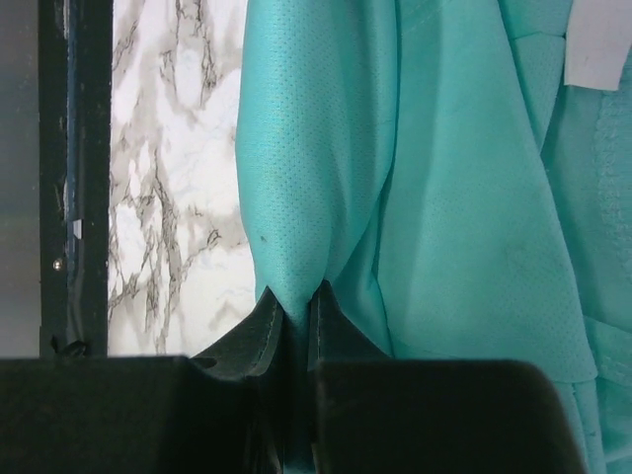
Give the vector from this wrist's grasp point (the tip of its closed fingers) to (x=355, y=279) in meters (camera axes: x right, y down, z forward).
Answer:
(0.020, -0.004, 0.004)

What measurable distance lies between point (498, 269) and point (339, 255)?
0.172 ft

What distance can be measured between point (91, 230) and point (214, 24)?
0.650 ft

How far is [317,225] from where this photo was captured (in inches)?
4.80

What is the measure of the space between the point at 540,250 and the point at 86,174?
331 mm

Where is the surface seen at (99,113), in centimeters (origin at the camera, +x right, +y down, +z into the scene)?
(-17.0, -9.8, 29.8)

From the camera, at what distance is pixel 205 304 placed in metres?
0.234

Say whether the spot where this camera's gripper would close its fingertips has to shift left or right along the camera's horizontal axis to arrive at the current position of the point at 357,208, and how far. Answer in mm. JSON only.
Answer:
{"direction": "right", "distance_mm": 20}

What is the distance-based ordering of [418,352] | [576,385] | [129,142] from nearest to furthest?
[576,385] < [418,352] < [129,142]

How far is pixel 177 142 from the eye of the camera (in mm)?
242

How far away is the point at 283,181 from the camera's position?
0.119 meters

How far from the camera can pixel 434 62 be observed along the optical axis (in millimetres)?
135

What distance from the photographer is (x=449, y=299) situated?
5.34 inches

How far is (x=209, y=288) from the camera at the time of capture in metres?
0.231

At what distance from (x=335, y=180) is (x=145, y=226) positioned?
0.621 ft

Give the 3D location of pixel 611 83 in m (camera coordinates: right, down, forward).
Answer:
(0.087, -0.046, 0.114)

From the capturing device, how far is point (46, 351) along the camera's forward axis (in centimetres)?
37.5

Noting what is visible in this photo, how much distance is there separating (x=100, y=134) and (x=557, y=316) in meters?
0.321

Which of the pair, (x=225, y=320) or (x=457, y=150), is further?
(x=225, y=320)

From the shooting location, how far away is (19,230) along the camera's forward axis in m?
0.402

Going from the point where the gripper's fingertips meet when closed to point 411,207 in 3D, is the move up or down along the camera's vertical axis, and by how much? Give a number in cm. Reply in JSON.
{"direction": "up", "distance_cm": 3.1}

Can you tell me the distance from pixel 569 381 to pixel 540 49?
9.9 cm

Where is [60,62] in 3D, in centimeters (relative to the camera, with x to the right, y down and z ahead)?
(-21.9, -15.0, 32.6)

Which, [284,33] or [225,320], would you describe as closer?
[284,33]

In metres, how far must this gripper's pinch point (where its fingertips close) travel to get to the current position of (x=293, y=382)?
0.045

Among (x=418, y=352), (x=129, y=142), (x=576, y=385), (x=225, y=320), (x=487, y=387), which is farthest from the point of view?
(x=129, y=142)

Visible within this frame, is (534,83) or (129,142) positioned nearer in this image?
(534,83)
